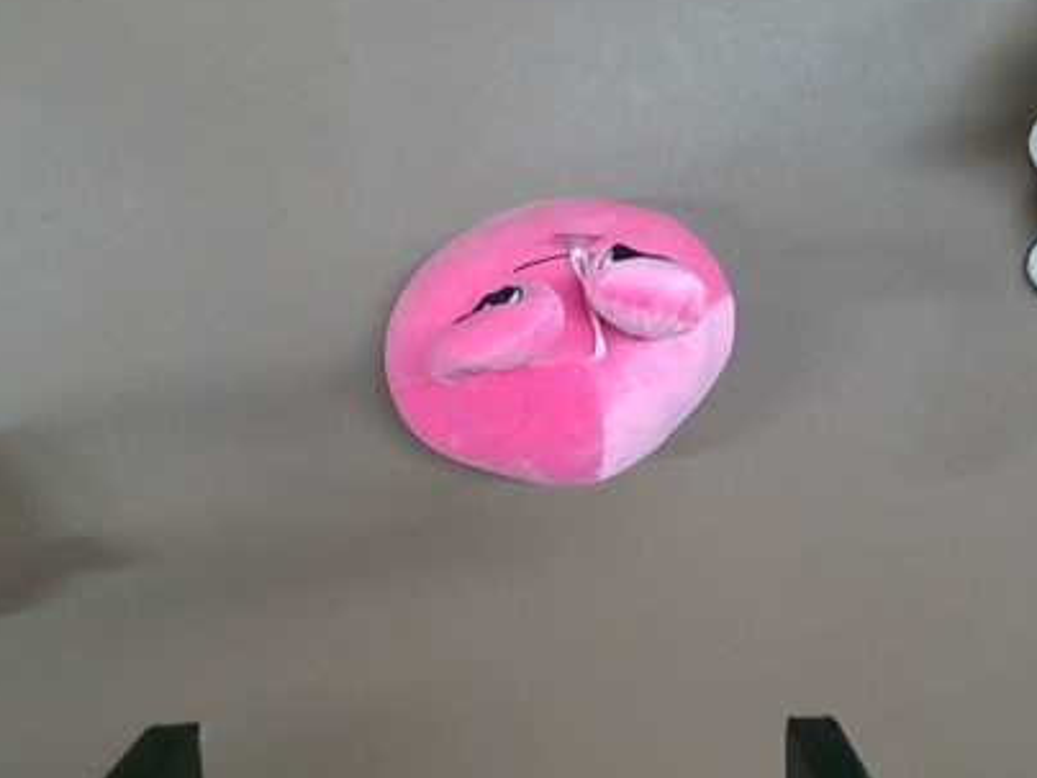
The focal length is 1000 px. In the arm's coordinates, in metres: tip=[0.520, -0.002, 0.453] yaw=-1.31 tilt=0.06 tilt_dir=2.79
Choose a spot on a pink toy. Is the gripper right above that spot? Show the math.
Pink toy: pixel (558, 340)
Going straight down, the gripper lands at: (552, 397)
Offset right in the image ≈ 0.004 m
Offset up in the image ≈ 0.029 m
Image right, in the arm's axes = (cos(yaw), sin(yaw)) = (cos(-1.31), sin(-1.31)) = (0.258, -0.966)
Image up, in the arm's axes = (-sin(yaw), cos(yaw)) = (0.966, 0.258)
Move = offset right * image right + offset up * image up = 0.004 * (0.258, -0.966) + 0.029 * (0.966, 0.258) = (0.029, 0.004) m
Target = tip + move = (0.520, -0.002) + (0.029, 0.004) = (0.549, 0.002) m
Length of the move = sqrt(0.029^2 + 0.004^2) = 0.029 m
Lined up (within 0.02 m)? 0.029 >= 0.02, so no
